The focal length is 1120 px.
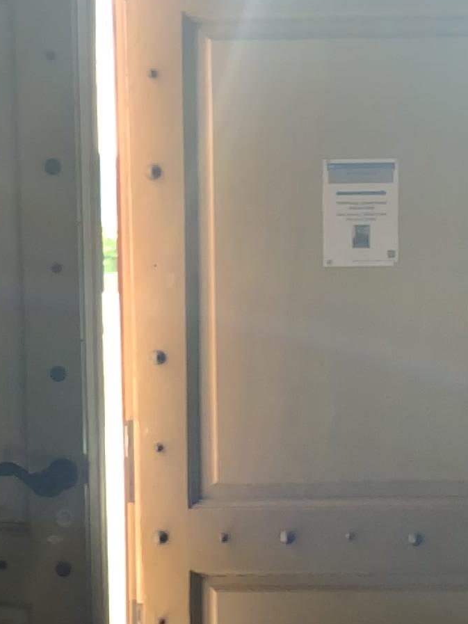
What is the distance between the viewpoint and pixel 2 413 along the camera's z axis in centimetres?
292

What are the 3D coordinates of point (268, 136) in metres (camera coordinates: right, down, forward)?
(0.10, -0.48, 3.12)

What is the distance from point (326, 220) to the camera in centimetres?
313

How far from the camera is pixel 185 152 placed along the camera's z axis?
3139 millimetres

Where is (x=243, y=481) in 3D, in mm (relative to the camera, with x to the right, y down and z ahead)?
(25, 488, 3202)

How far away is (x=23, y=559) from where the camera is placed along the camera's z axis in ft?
9.58

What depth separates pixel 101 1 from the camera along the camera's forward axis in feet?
10.2

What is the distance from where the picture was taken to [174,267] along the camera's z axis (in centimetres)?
317

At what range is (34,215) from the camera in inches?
112

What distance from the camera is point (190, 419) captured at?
3196 millimetres

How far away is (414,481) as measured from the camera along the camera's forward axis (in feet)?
10.4
